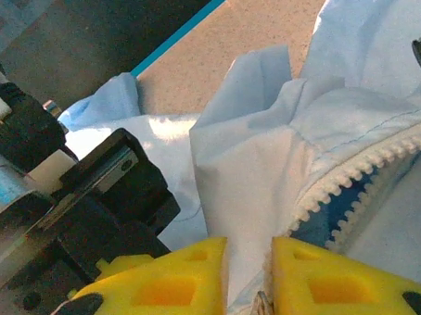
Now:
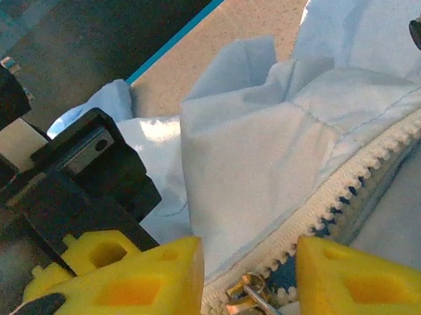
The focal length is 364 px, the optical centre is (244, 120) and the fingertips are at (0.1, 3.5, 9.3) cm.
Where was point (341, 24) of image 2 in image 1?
[355, 35]
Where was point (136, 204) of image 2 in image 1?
[157, 218]
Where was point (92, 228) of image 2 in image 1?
[123, 253]
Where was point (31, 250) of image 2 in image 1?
[66, 275]
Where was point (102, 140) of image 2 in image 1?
[128, 160]
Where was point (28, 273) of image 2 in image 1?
[64, 296]
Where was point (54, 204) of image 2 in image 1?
[87, 231]
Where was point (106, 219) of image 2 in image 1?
[135, 243]
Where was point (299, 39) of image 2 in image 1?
[312, 47]
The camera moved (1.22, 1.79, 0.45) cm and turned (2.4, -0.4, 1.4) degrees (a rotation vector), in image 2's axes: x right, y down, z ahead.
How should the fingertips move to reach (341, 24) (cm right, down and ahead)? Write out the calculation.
In image 1: (355, 35)
Lens distortion: small
Corrected for the turn = (355, 35) rotated by (-2.4, 0.4, -1.4) degrees = (355, 48)
Parallax in y = 48 − 24 = 24 px
Pixels from centre = 48 − 120 = -72 px
Depth = (focal length × move down − pixels from centre × move ahead) / parallax = (364 × 1.79 − (-72) × 0.45) / 24 = (651.56 − (-32.4)) / 24 = 683.96 / 24 = 28.5 cm
Right of the camera = (x − centre x) × depth / focal length = (341 − 244) × 28.5 / 364 = 7.6 cm
Down from the camera = (y − centre y) × depth / focal length = (24 − 120) × 28.5 / 364 = -7.5 cm
From the fingertips = (right, down, depth) − fingertips = (7.6, -7.5, 28.5) − (0.1, 3.5, 9.3) = (7.5, -11.0, 19.2) cm
Is that point where the fingertips would close? no
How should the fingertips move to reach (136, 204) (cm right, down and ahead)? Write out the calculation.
In image 1: (157, 218)
Lens distortion: small
Corrected for the turn = (157, 218) rotated by (-2.4, 0.4, -1.4) degrees = (161, 236)
Parallax in y = 236 − 204 = 32 px
Pixels from centre = 236 − 120 = 116 px
Depth = (focal length × move down − pixels from centre × move ahead) / parallax = (364 × 1.79 − 116 × 0.45) / 32 = (651.56 − 52.2) / 32 = 599.36 / 32 = 18.7 cm
Right of the camera = (x − centre x) × depth / focal length = (136 − 244) × 18.7 / 364 = -5.5 cm
Down from the camera = (y − centre y) × depth / focal length = (204 − 120) × 18.7 / 364 = 4.3 cm
From the fingertips = (right, down, depth) − fingertips = (-5.5, 4.3, 18.7) − (0.1, 3.5, 9.3) = (-5.6, 0.8, 9.4) cm
Is that point where the fingertips would close? no
